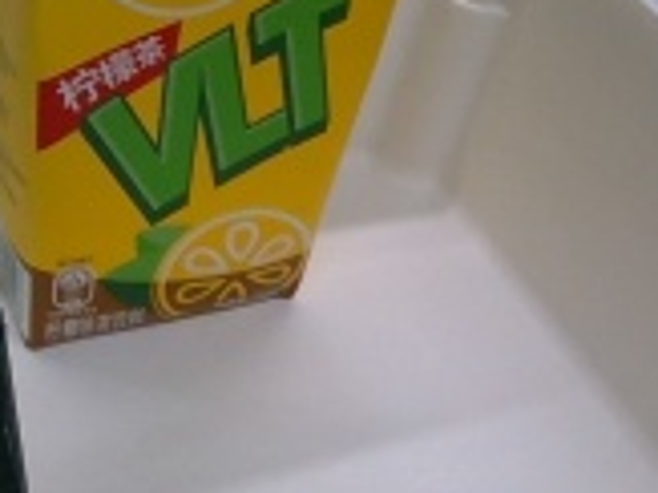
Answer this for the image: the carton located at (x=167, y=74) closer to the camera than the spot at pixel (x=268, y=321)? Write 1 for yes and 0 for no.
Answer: 1
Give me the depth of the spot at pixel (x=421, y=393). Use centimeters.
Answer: 20.2 centimeters
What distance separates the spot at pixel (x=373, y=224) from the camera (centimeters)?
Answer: 24.1 centimeters
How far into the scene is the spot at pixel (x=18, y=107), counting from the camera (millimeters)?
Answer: 150 millimeters
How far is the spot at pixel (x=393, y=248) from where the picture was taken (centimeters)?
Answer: 23.6 centimeters
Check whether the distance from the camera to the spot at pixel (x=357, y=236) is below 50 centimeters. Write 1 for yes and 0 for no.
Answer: 1
